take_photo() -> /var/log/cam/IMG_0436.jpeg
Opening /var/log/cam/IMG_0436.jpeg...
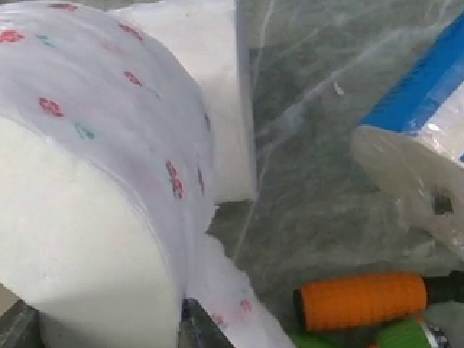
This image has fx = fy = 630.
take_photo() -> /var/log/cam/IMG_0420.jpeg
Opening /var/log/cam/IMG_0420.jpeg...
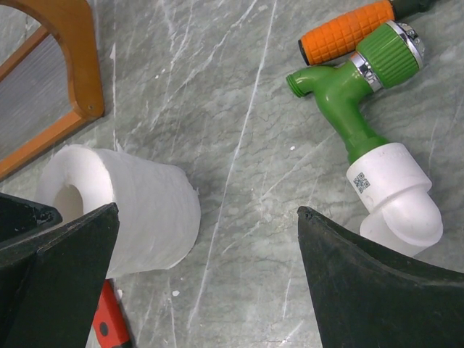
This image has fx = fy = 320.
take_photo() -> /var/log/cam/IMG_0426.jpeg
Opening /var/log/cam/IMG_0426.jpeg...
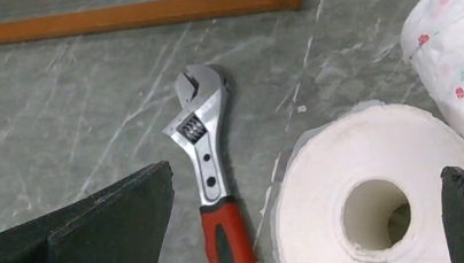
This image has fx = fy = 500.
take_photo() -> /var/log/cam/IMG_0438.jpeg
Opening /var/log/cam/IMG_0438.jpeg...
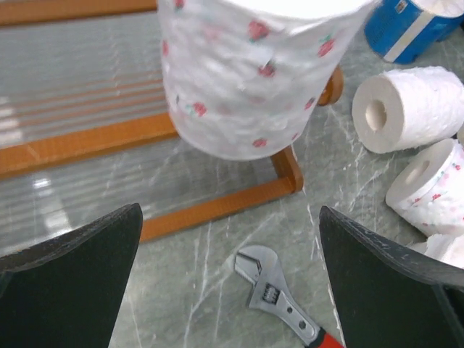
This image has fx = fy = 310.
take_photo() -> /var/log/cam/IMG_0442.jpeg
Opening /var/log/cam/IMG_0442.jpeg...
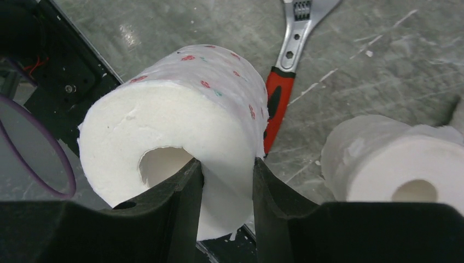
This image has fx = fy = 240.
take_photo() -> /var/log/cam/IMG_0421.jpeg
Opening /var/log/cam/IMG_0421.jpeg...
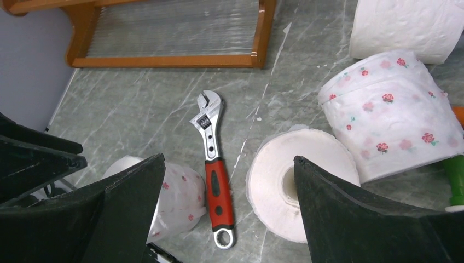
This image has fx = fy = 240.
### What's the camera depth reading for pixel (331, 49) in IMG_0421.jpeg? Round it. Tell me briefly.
Roughly 0.37 m from the viewpoint.

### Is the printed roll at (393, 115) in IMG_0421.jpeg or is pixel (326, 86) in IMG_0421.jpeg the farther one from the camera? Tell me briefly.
The farther one is pixel (326, 86) in IMG_0421.jpeg.

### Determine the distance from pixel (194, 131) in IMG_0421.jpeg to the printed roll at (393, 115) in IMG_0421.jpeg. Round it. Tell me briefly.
Straight line: 0.30 m.

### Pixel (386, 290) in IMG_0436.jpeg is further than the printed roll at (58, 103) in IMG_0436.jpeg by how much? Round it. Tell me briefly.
Depth difference is 0.21 m.

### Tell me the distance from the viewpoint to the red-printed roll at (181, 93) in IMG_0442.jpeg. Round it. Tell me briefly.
About 0.11 m.

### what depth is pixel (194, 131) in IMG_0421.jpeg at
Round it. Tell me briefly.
Pixel (194, 131) in IMG_0421.jpeg sits about 0.42 m away.

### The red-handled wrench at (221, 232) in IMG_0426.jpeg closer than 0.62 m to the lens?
yes

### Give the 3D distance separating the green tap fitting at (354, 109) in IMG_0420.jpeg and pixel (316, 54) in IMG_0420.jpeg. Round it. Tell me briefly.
It comes to 0.05 m.

